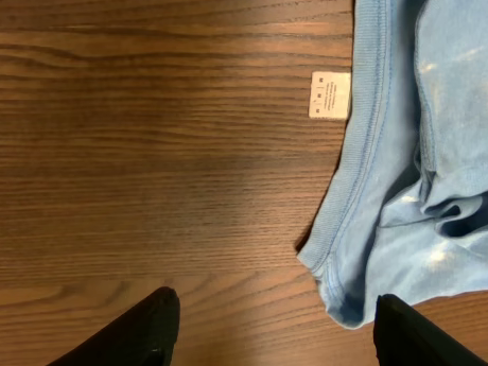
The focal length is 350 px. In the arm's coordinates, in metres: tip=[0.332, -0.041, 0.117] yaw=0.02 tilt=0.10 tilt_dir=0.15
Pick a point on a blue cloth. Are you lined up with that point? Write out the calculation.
Blue cloth: pixel (470, 206)
Where the gripper would land: (257, 150)
Error right in the image ≈ 0.141 m
Error up in the image ≈ -0.039 m
Image right, in the arm's axes = (cos(yaw), sin(yaw)) = (cos(0.02), sin(0.02)) = (1.000, 0.020)
Image up, in the arm's axes = (-sin(yaw), cos(yaw)) = (-0.020, 1.000)
Move = error right · image right + error up · image up = 0.141 · (1.000, 0.020) + (-0.039) · (-0.020, 1.000) = (0.142, -0.036) m
Goal = tip + move = (0.332, -0.041) + (0.142, -0.036) = (0.474, -0.077) m
Distance to move = √(0.142² + (-0.036)²) = 0.146 m
Lined up (within 0.02 m)? 0.146 ≥ 0.02, so no
